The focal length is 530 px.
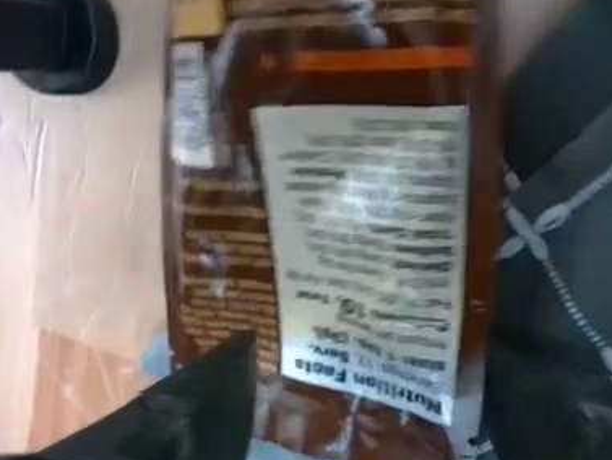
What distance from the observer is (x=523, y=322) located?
0.087 meters

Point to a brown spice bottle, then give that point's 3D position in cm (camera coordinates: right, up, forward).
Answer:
(333, 238), at (0.5, -0.1, 9.0)

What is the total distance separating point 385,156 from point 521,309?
0.114ft

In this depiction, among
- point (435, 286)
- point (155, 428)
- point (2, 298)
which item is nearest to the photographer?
point (155, 428)

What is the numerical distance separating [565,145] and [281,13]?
51 millimetres

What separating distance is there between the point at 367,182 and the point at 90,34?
0.079 m

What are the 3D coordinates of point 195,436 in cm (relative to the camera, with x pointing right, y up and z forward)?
(-1.5, -2.8, 6.9)

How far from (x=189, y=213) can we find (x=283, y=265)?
0.021 metres

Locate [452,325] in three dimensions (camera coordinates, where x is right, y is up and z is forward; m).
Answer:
(0.025, -0.016, 0.087)

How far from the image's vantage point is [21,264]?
0.155 metres

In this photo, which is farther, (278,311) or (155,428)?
(278,311)

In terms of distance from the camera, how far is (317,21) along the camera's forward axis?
82 mm

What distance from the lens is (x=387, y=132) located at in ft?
0.271

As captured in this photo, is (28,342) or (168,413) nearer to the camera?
(168,413)

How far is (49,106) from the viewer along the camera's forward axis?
13.8 centimetres

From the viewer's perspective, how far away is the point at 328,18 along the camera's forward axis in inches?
3.21

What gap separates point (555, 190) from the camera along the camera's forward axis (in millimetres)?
85

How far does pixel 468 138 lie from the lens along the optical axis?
0.080 m
